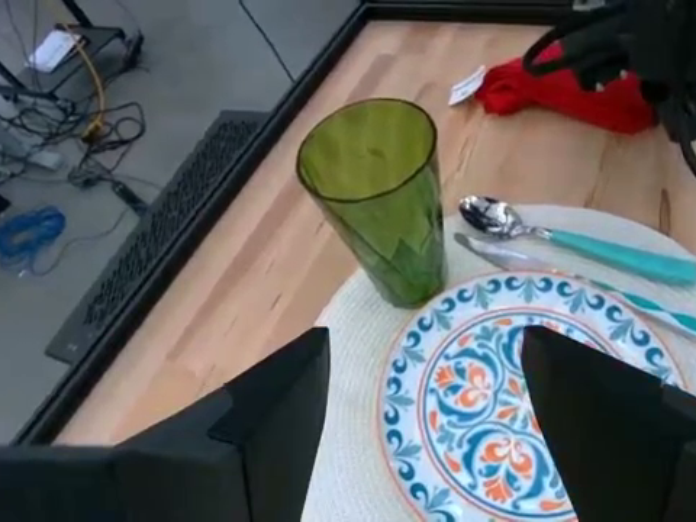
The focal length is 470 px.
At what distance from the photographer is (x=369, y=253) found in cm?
32.5

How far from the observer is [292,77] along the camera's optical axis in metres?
2.202

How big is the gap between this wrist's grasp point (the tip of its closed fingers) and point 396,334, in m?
0.285

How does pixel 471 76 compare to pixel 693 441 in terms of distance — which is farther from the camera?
pixel 471 76

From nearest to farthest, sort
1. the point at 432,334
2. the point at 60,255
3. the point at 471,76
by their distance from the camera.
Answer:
the point at 432,334
the point at 471,76
the point at 60,255

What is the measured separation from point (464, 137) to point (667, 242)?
22.7 cm

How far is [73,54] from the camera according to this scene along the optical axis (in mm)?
2559

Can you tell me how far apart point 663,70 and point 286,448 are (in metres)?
0.319

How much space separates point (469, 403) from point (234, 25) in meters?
2.809

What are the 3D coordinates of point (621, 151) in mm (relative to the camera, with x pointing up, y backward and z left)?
(105, -427, -261)

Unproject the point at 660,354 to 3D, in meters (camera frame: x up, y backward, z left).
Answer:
(-0.064, -0.301, -0.213)

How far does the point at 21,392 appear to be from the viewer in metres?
1.606

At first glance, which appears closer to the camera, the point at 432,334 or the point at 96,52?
the point at 432,334

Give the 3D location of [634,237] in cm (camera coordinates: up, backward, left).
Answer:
(2.0, -37.1, -23.8)

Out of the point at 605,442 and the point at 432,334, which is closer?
the point at 605,442

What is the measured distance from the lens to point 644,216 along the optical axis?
382mm

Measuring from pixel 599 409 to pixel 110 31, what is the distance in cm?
318.9

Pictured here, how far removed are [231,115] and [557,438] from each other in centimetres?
107.2

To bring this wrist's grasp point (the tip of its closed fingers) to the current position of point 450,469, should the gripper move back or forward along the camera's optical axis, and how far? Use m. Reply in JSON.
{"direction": "forward", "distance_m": 0.205}

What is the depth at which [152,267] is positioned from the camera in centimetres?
50.3

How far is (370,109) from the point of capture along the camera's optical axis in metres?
0.319

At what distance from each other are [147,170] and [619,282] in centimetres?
209.1

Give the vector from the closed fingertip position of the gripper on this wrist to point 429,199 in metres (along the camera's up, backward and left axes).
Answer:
(0.059, -0.188, -0.034)

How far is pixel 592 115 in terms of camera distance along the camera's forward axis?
0.453 metres

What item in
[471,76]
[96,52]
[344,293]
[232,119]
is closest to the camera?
[344,293]

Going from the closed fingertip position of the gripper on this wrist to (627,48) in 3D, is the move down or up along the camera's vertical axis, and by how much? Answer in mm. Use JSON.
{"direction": "up", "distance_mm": 166}

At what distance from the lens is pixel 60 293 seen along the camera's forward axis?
5.952 feet
